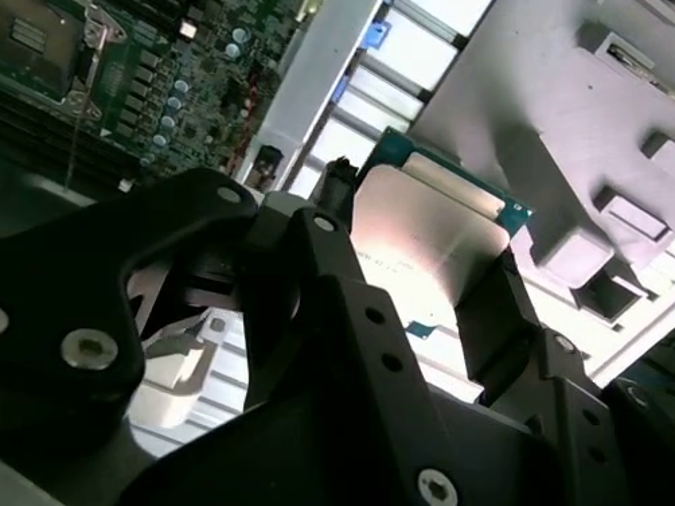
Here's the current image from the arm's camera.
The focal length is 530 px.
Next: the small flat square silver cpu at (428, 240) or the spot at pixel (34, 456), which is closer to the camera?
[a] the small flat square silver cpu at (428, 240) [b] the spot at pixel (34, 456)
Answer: b
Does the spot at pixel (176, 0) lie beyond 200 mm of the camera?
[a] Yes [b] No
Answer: a
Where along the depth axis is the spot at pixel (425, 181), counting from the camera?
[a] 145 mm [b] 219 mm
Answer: a
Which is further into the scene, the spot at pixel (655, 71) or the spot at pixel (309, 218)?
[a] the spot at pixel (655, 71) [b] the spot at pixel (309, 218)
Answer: a
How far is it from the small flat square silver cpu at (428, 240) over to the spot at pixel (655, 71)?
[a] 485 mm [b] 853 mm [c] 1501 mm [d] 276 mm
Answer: d
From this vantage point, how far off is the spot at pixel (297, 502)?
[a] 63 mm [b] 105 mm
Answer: a
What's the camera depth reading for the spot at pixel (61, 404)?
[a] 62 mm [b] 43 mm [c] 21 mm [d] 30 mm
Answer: a
